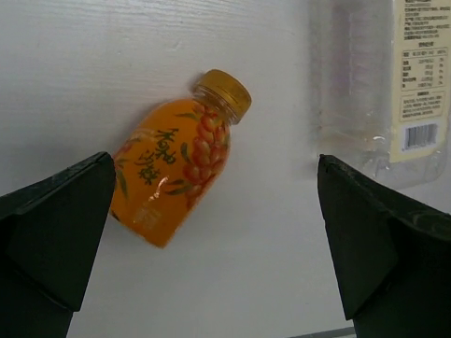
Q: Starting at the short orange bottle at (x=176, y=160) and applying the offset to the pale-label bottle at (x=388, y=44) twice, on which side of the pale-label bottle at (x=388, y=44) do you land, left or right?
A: right
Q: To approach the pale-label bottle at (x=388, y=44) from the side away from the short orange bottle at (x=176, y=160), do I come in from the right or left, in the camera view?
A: right
